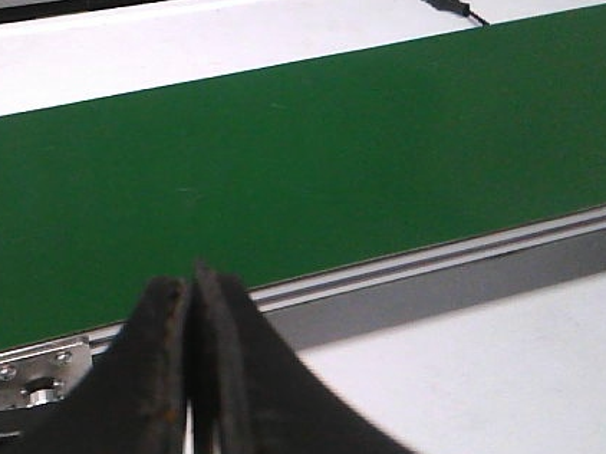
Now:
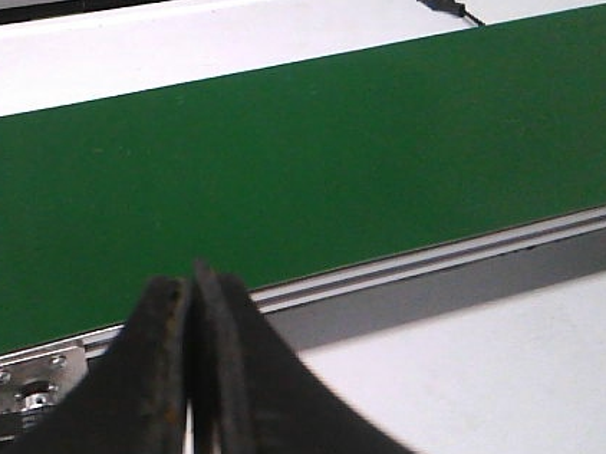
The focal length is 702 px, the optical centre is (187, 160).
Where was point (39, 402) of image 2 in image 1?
[44, 399]
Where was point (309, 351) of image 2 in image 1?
[309, 350]
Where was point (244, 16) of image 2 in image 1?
[249, 15]
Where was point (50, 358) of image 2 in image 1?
[56, 354]
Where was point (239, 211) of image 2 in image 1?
[243, 209]
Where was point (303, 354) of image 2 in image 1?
[303, 353]
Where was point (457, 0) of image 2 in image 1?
[461, 0]
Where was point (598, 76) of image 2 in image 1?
[602, 76]
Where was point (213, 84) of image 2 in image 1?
[215, 83]
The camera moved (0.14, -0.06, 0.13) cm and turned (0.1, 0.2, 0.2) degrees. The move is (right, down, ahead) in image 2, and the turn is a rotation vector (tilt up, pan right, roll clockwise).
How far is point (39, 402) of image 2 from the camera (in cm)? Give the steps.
Same point in image 1: (44, 399)
Lens distortion: small
With the camera's turn undone = (44, 399) rotated by (-0.1, -0.2, -0.2) degrees = (42, 401)
Shift in x = 42 - 39 = 3 px, too small to triangulate
Depth by eye ≈ 32.0 cm
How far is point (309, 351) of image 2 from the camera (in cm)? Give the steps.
Same point in image 1: (309, 350)
Lens distortion: small
With the camera's turn undone = (309, 350) rotated by (-0.1, -0.2, -0.2) degrees = (307, 351)
Shift in x = 307 - 309 = -2 px, too small to triangulate
Depth by eye ≈ 38.0 cm
